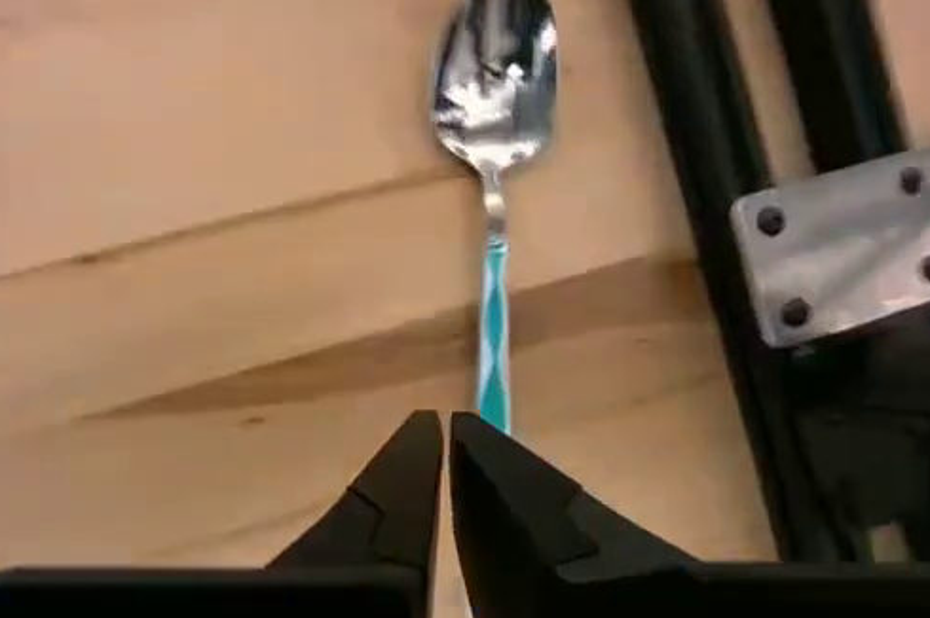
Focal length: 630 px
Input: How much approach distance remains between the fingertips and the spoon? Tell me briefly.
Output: About 11.6 cm along the axis.
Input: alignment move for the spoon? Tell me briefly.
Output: 1.9 cm right and 6.6 cm up, then it's aligned.
